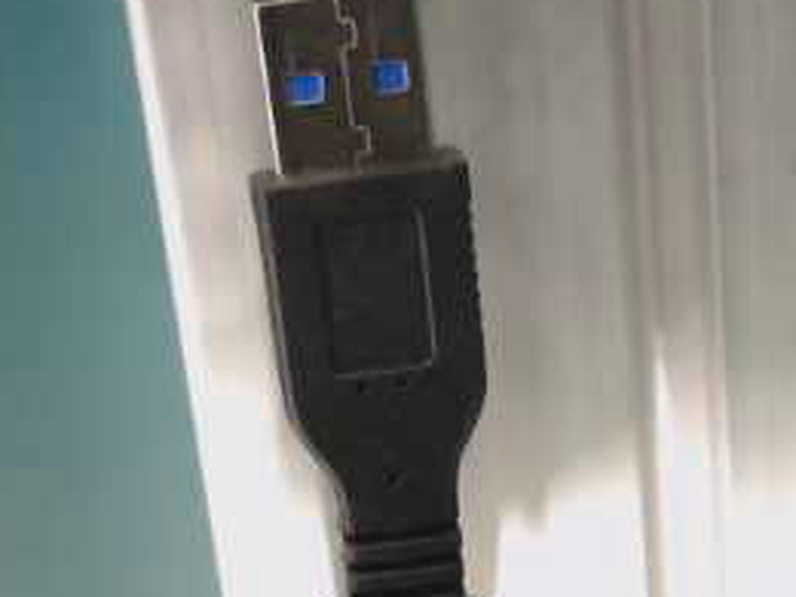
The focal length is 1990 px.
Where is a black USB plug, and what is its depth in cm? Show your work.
Pixel: (365, 206)
Opposite edges: (274, 314), (475, 296)
Size in the image = sqrt((475 - 274)^2 + (314 - 296)^2) = 202 px
Actual size: about 1.5 cm
Distance from the camera = focal length * actual size / size in the image = 1990 * 1.5 / 202 = 14.8 cm
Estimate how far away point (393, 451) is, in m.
0.149
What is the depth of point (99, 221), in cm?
20.0
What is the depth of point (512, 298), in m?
0.201
